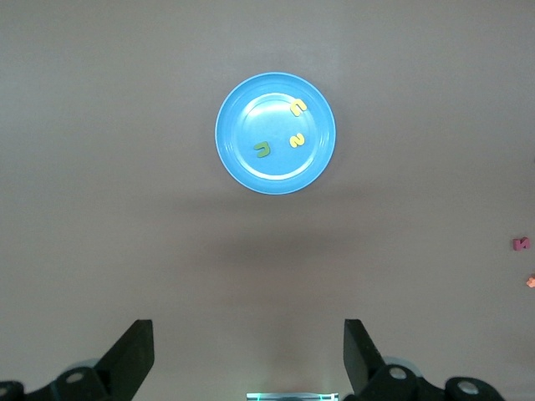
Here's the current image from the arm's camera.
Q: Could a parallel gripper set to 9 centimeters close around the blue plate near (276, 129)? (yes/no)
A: no
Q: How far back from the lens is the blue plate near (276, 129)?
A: about 21.5 inches
